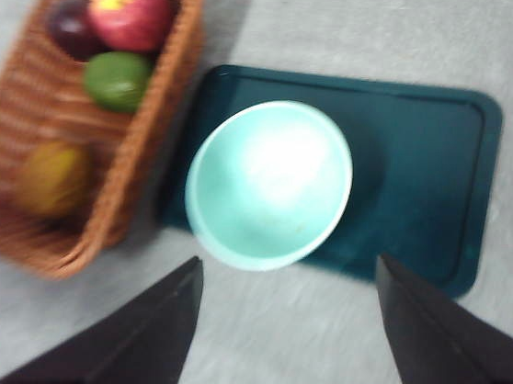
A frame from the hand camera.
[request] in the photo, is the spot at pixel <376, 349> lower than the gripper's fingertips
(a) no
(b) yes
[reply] (b) yes
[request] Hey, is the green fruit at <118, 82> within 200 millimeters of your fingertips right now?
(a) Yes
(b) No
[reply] (b) No
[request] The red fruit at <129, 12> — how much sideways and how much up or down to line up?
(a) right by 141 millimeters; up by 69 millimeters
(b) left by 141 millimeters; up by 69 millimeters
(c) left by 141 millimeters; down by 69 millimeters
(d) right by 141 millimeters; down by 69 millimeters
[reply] (b) left by 141 millimeters; up by 69 millimeters
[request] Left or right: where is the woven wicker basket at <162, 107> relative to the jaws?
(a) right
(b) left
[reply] (b) left
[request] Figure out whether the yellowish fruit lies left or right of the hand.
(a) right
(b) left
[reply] (b) left
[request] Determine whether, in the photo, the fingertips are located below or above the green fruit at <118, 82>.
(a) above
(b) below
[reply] (b) below
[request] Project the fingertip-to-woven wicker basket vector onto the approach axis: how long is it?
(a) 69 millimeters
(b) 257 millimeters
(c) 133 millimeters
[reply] (b) 257 millimeters
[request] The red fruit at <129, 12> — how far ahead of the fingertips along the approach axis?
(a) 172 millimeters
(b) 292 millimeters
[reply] (b) 292 millimeters
